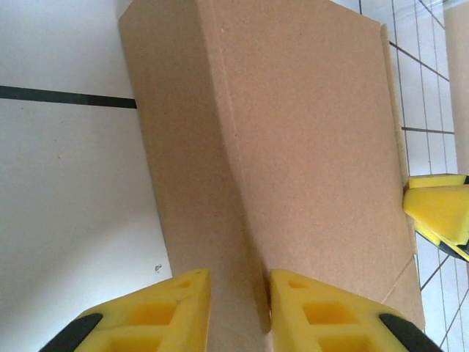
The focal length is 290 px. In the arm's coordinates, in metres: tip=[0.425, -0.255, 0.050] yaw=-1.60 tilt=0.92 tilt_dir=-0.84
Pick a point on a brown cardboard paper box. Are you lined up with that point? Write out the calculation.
Brown cardboard paper box: at (267, 111)
Where the gripper would land if lowered vertically: (237, 283)
Error right in the picture ~ 0.007 m
Error up in the picture ~ 0.057 m
Picture right, in the arm's axes = (cos(yaw), sin(yaw)) = (cos(-1.60), sin(-1.60)) = (-0.029, -1.000)
Picture up, in the arm's axes = (-sin(yaw), cos(yaw)) = (1.000, -0.029)
Move = error right * picture right + error up * picture up = 0.007 * (-0.029, -1.000) + 0.057 * (1.000, -0.029) = (0.057, -0.009) m
New position = tip + move = (0.425, -0.255) + (0.057, -0.009) = (0.482, -0.264) m
Length of the move = sqrt(0.057**2 + (-0.009)**2) = 0.058 m
Lined up (within 0.02 m)? 0.058 >= 0.02, so no
